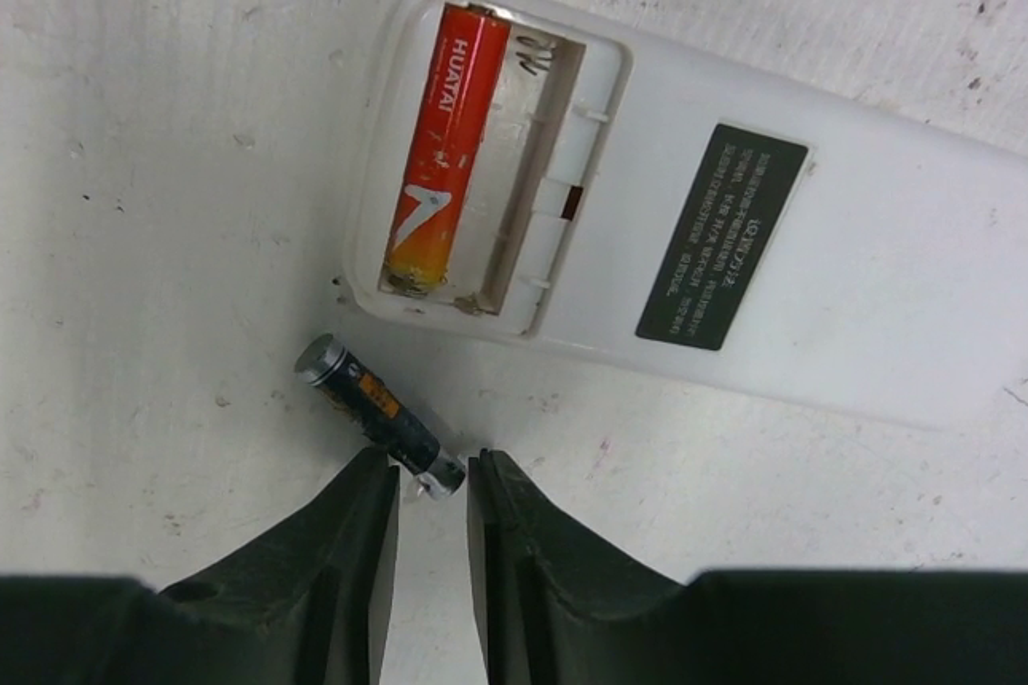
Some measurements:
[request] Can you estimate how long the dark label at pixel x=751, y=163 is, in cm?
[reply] 3.6
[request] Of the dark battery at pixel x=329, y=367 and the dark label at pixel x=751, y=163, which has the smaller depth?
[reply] dark label
